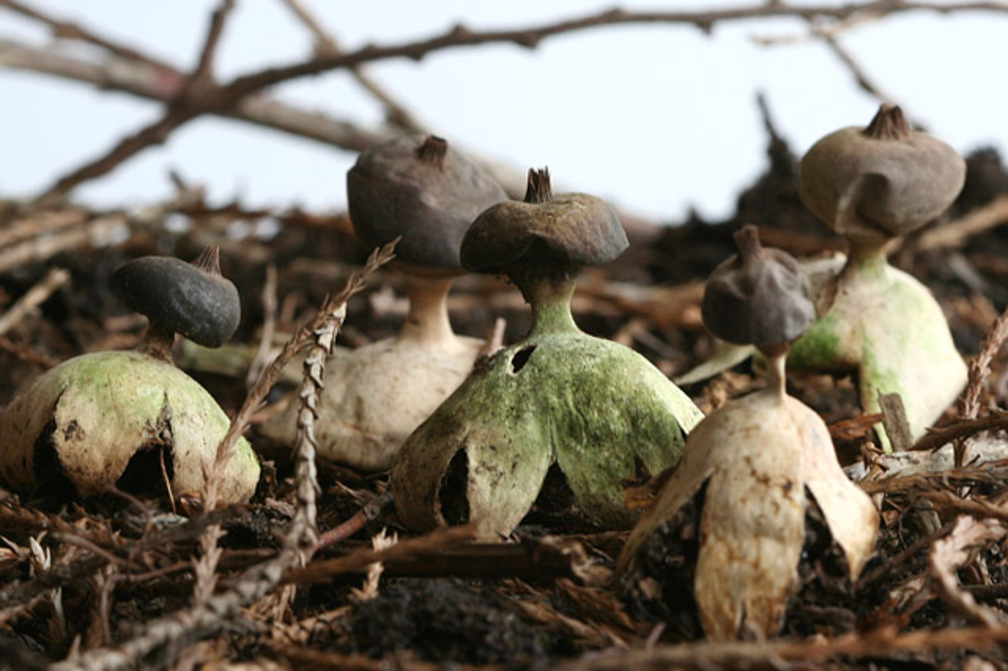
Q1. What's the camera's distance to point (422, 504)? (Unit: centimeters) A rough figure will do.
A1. 17 centimetres

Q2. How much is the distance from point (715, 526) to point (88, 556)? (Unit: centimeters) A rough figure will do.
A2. 6 centimetres

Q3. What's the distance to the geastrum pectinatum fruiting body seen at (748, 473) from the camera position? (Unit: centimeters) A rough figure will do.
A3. 15 centimetres

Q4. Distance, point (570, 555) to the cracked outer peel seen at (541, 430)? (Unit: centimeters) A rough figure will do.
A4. 2 centimetres

